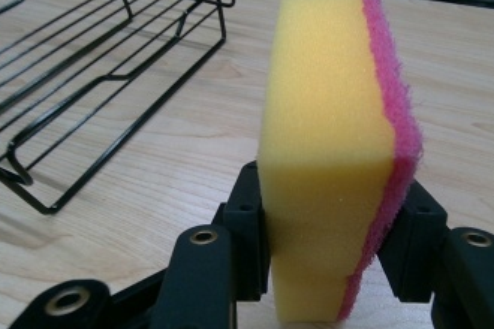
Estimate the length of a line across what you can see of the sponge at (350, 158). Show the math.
Real size ≈ 3.1 cm
Opposite edges: (258, 158), (418, 158)
Apparent size = 418 - 258 = 160 px
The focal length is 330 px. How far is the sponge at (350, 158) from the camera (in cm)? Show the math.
Depth = focal length · real size / apparent size = 330 · 3.1 / 160 = 6.4 cm
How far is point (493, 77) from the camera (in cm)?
25.2
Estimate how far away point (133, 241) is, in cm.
17.2
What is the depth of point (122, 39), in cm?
29.4
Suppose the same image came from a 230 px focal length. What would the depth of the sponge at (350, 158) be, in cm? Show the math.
Depth = focal length · real size / apparent size = 230 · 3.1 / 160 = 4.5 cm
